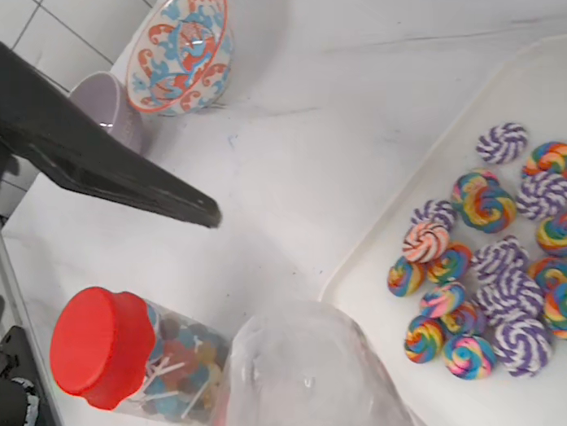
Relative to the camera, pixel <499, 26> sits at a depth of 40.6 cm.
The estimated depth of pixel <337, 234> from the camera is 41.0 cm.
Pixel <564, 302> sits 30.8 cm from the camera.
Seen from the camera, pixel <436, 215> lies at a depth of 37.1 cm.
Pixel <457, 157> has a depth from the camera of 38.2 cm.
The Euclidean distance from pixel <199, 62> to pixel <436, 215> measures 29.4 cm.
